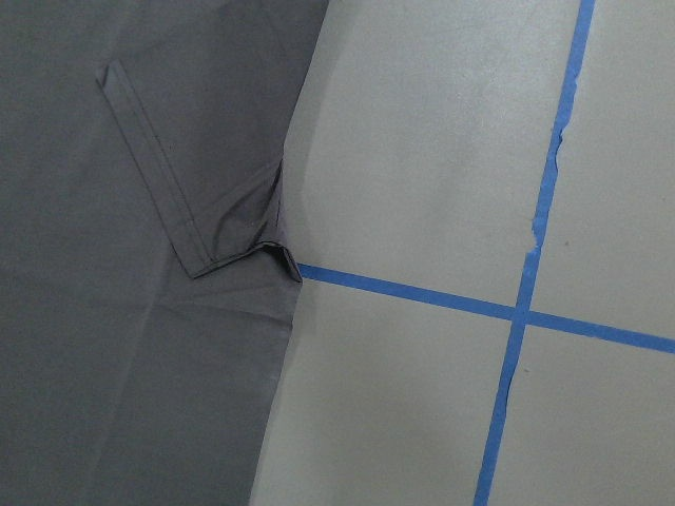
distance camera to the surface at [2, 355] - 38 centimeters
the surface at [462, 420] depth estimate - 35 centimeters
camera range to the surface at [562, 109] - 35 centimeters
